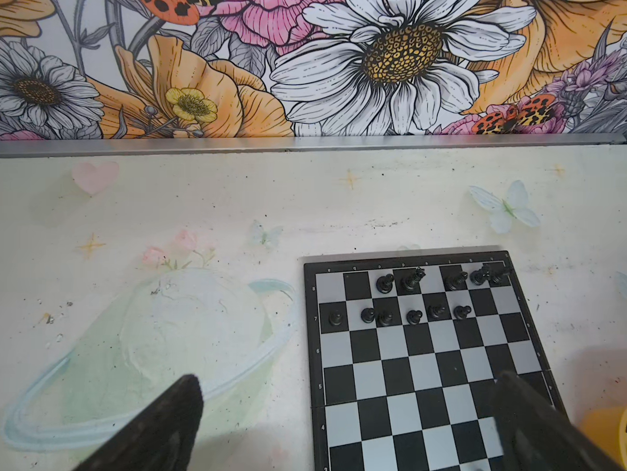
Before grasping the board near x=418, y=381, does the gripper need to go left? Return a boolean.
Answer: False
Determine the axial distance between the fingertips and the board near x=418, y=381. (Unit: metres) Digits only.
Answer: 0.157
